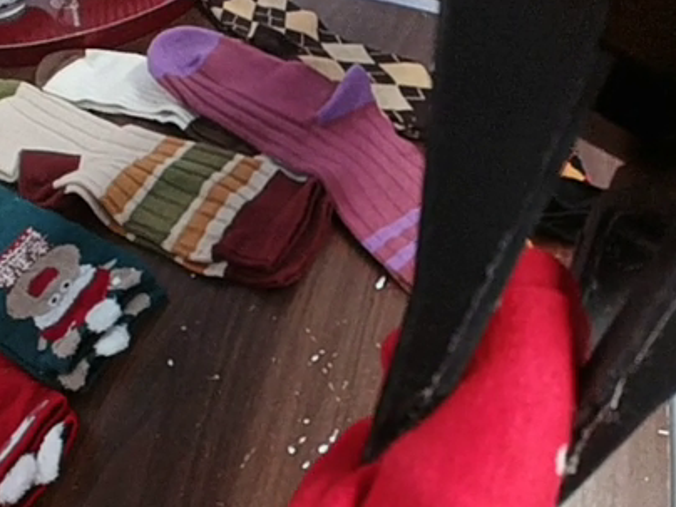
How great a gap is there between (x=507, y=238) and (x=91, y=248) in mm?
300

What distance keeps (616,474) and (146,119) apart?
0.391m

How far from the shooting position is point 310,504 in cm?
7.8

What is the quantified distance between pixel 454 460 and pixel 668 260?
3.7cm

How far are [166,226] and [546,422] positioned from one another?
0.965ft

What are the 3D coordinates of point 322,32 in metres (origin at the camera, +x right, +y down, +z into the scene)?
(-0.018, -0.200, 0.487)

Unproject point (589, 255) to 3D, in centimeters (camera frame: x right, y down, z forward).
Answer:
(4.9, 0.0, 10.2)

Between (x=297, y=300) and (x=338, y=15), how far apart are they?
0.344 metres

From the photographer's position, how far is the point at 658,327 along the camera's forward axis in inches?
2.37

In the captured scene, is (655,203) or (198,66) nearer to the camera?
(655,203)

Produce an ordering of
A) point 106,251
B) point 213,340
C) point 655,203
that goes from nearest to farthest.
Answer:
point 655,203 → point 213,340 → point 106,251

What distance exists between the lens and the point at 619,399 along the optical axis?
6.5 cm

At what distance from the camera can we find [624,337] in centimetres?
6.4

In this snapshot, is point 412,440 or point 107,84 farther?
point 107,84

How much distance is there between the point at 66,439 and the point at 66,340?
0.051 metres

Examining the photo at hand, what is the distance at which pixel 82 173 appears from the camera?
0.328 meters

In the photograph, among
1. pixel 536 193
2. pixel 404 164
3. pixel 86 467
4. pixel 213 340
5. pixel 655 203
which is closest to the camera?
pixel 536 193

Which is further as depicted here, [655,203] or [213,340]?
[213,340]

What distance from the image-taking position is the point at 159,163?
0.356 m

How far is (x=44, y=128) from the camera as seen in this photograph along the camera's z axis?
0.380 m

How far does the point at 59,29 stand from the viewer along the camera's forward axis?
0.501 metres

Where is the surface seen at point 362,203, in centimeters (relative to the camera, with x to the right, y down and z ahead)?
(1.5, -3.1, 34.3)

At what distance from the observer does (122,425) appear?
0.835 ft
